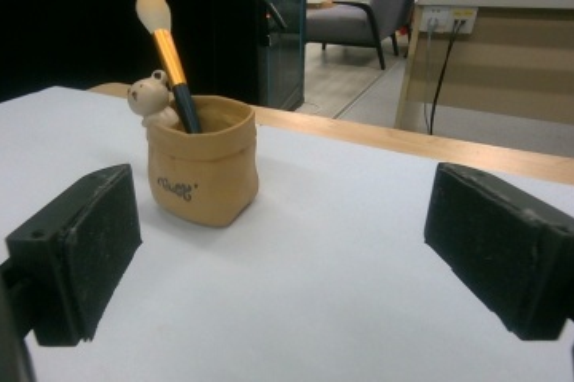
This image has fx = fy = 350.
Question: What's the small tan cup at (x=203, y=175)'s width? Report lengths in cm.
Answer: It measures about 7.7 centimetres.

